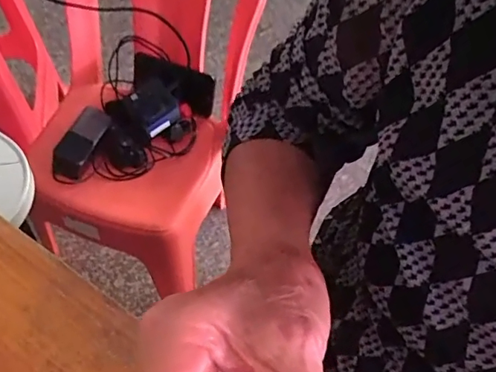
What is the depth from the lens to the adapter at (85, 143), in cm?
86.3
